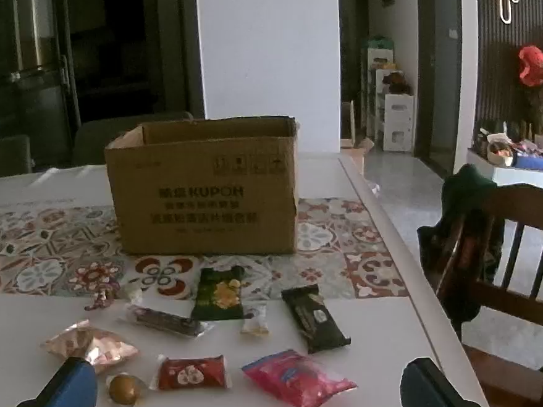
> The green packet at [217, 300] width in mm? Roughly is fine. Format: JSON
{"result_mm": 46}
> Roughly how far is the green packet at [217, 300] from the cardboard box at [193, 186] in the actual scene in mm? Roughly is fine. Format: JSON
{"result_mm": 140}
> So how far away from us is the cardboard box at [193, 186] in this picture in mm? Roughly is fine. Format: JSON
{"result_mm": 440}
